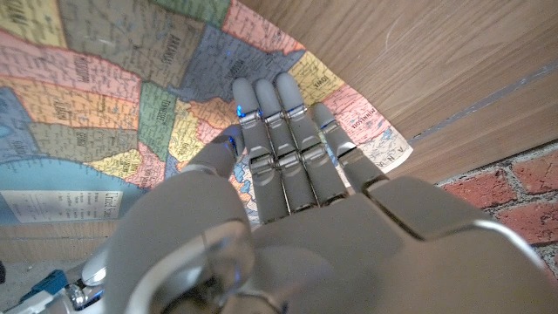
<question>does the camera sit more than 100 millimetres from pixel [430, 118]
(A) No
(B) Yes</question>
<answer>(B)</answer>
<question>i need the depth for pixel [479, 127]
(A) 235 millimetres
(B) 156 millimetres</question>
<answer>(A)</answer>
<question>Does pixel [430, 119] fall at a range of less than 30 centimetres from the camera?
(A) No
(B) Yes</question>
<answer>(B)</answer>
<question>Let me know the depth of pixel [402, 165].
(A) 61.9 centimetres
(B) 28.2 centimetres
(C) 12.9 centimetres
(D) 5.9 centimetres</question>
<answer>(B)</answer>
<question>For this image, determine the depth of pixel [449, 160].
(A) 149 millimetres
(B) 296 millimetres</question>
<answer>(B)</answer>
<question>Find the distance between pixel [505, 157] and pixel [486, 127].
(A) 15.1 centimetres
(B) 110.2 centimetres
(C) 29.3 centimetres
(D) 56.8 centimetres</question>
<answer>(A)</answer>
